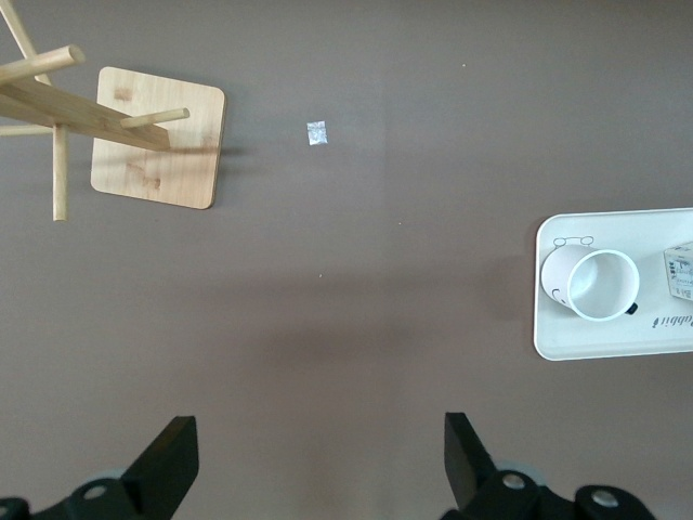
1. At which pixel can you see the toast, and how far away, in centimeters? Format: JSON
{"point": null, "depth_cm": null}
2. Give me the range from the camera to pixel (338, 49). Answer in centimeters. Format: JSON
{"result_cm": 54.9}
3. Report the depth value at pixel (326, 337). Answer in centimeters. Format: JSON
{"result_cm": 61.4}
